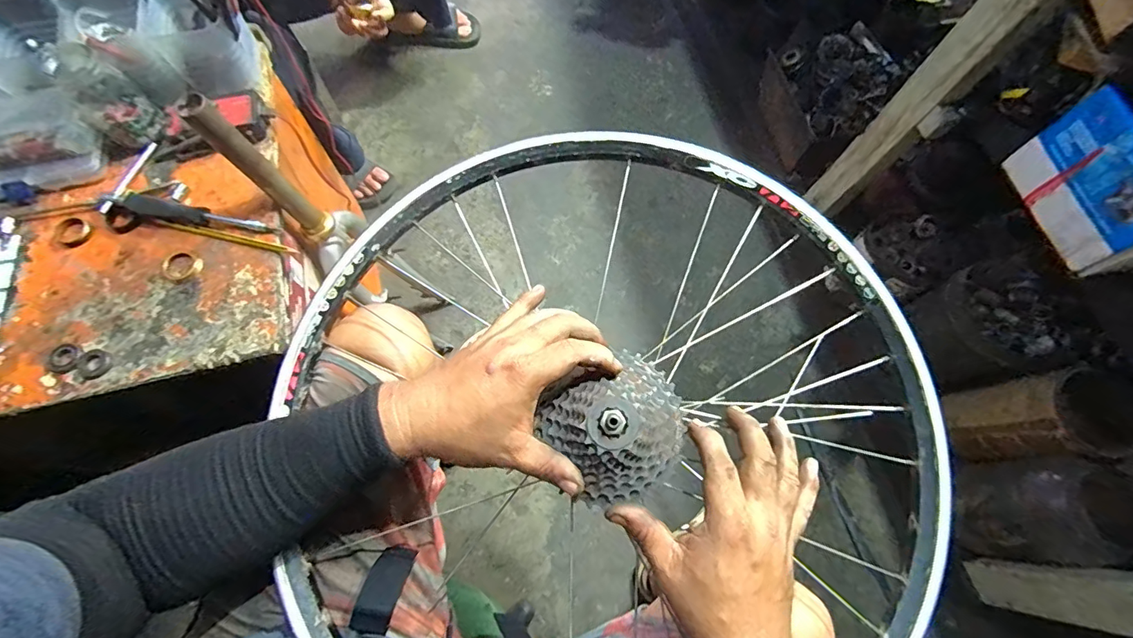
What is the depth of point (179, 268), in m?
0.54
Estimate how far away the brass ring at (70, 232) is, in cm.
55.0
